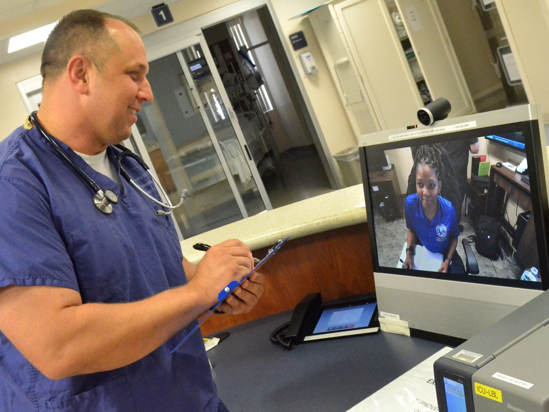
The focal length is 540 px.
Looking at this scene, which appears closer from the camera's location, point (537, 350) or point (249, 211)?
point (537, 350)

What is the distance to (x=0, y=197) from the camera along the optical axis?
79 cm

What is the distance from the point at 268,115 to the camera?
9684 millimetres

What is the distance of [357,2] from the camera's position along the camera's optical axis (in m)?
5.73

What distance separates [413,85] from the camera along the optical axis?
5.68 meters

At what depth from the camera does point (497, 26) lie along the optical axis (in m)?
6.75

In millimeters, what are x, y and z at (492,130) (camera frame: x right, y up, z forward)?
(395, 138, 992)

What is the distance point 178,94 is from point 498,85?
4022mm

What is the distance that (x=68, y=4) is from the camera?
4.79 meters

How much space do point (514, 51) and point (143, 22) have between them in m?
3.82

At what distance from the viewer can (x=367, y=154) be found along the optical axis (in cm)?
128

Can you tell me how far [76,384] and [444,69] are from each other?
5718 millimetres

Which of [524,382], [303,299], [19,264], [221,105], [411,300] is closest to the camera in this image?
[524,382]

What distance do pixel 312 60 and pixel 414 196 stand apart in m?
5.42

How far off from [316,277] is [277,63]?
303 inches

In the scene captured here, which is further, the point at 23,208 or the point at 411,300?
the point at 411,300

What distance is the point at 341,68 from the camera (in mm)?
6283

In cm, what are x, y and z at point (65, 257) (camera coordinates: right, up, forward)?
(-32, -8, 81)

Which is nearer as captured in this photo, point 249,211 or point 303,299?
point 303,299

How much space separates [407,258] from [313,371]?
0.34 metres

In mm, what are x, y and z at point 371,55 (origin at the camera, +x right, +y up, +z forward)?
(1052, 1638, 5903)

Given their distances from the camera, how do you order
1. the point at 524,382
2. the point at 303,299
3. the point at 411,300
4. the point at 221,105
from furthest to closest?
1. the point at 221,105
2. the point at 303,299
3. the point at 411,300
4. the point at 524,382

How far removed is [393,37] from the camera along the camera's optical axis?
5.59 meters
